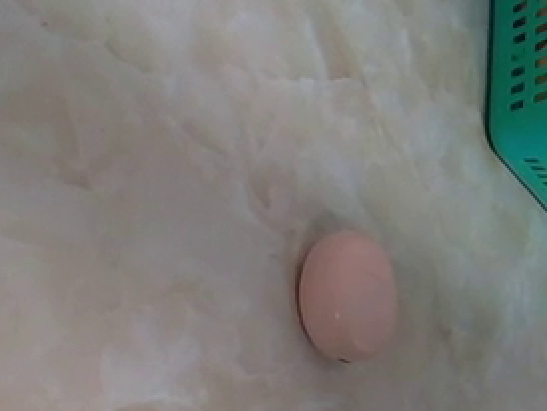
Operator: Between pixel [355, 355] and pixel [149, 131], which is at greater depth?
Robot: Pixel [355, 355].
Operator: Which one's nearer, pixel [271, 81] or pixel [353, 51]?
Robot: Pixel [271, 81].
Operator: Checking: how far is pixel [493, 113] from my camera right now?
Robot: About 0.466 m.
